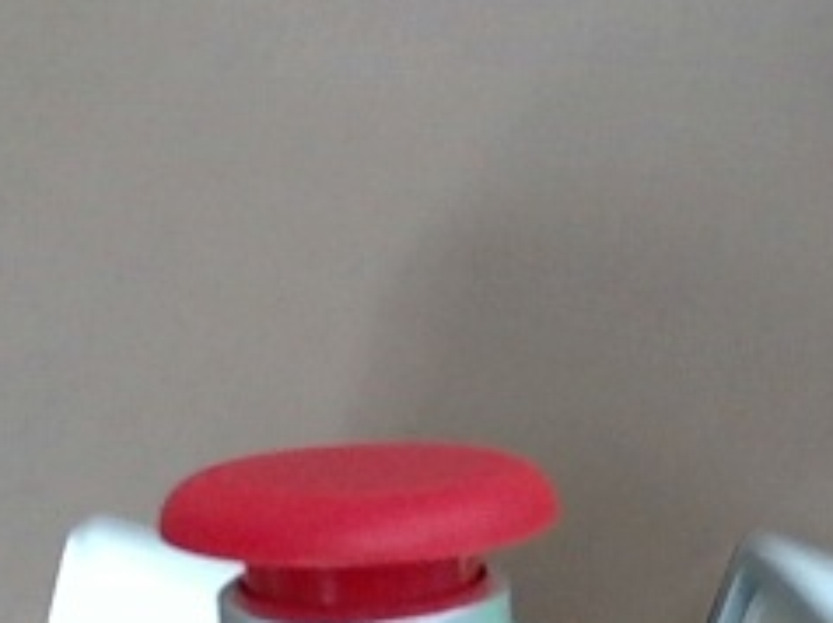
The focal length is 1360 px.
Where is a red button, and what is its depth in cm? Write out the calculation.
Pixel: (355, 512)
Endpoints: (170, 540), (544, 527)
Span in pixels = √((544 - 170)² + (540 - 527)²) = 374 px
True span ≈ 3.7 cm
Depth = focal length · true span / span in pixels = 1360 · 3.7 / 374 = 13.5 cm
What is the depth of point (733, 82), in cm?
43.1
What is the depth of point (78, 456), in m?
0.46
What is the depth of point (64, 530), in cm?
46.1
